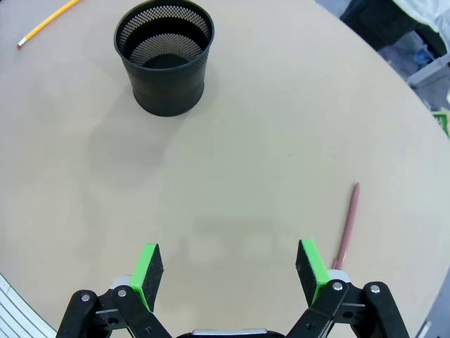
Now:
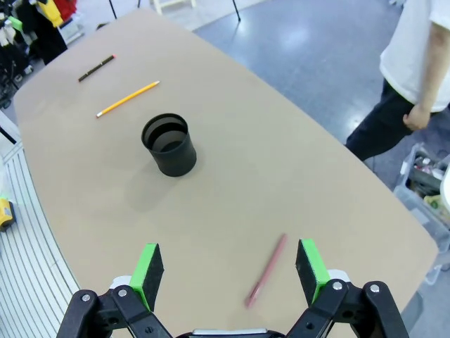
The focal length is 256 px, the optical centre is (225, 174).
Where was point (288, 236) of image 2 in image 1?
[360, 188]
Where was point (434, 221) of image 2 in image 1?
hidden
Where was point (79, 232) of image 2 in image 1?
[28, 251]
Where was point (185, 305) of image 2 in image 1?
[244, 323]
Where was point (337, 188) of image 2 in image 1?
[393, 114]
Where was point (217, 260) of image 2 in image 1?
[278, 244]
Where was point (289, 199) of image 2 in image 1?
[350, 133]
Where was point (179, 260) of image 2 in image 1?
[219, 259]
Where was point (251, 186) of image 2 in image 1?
[300, 118]
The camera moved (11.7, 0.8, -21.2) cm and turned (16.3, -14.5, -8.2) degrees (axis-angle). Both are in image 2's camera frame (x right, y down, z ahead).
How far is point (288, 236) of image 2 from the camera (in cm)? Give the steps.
Same point in image 1: (360, 188)
Lens distortion: too large to triangulate
Depth by eye ≈ 43.8 cm
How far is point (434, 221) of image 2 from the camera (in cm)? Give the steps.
Same point in image 1: hidden, so can't triangulate
Depth by eye ≈ 115.3 cm
